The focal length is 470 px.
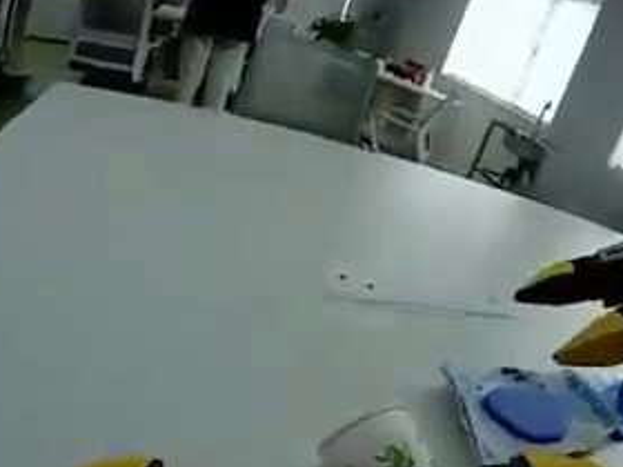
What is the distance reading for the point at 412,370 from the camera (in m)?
0.42

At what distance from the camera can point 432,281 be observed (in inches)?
23.68

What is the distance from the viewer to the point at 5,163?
50.6 centimetres

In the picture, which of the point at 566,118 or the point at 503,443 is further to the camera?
the point at 566,118

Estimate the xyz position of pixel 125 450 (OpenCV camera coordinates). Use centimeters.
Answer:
(-11.9, 13.5, 25.7)

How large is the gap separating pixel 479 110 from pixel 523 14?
990 millimetres

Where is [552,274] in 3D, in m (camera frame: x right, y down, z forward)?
(0.164, 0.027, 0.289)

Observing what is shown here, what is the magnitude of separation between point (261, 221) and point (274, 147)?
0.32 meters

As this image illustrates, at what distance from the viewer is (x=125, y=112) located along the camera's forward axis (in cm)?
79.8

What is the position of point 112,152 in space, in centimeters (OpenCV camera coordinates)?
(-29.1, -12.0, 63.5)

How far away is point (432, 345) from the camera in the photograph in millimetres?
472

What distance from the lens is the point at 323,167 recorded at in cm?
86.8

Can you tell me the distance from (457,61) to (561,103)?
158.3 centimetres

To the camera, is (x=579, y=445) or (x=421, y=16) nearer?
(x=579, y=445)

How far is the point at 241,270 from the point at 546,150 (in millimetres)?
3011

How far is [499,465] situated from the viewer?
13.22 inches

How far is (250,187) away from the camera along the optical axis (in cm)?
67.5

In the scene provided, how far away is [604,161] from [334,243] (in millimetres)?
2755

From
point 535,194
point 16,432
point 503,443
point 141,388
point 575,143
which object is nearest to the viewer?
point 16,432

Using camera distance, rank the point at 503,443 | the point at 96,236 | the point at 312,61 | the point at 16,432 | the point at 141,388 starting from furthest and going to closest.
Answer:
1. the point at 312,61
2. the point at 96,236
3. the point at 503,443
4. the point at 141,388
5. the point at 16,432

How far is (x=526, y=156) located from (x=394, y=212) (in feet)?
8.21

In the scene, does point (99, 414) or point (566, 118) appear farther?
point (566, 118)

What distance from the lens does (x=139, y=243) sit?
0.46 meters
